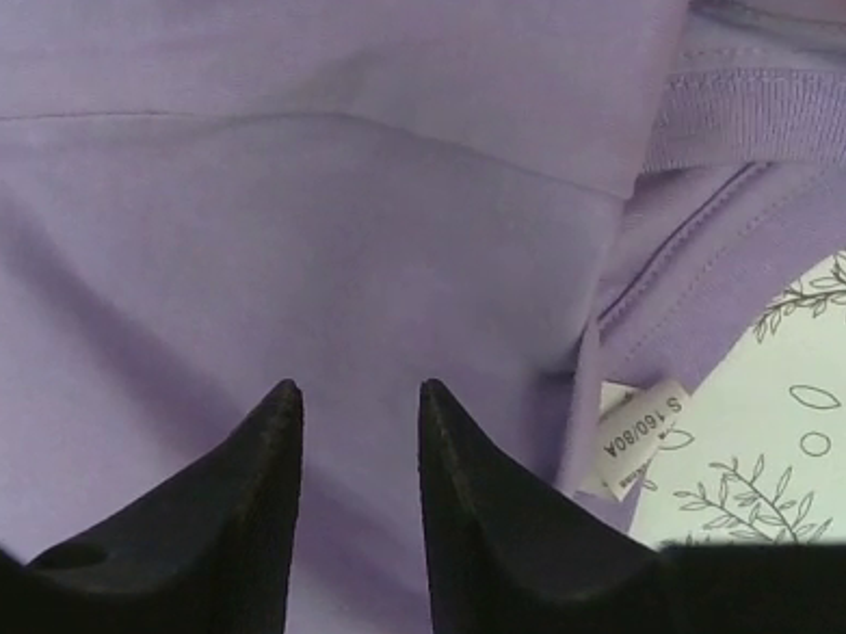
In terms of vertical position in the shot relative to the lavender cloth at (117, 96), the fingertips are further down.
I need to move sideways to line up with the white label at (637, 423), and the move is 6 centimeters right.
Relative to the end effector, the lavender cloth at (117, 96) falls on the left.
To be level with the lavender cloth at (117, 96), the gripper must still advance 5 centimeters.
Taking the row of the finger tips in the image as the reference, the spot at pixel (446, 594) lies below it.
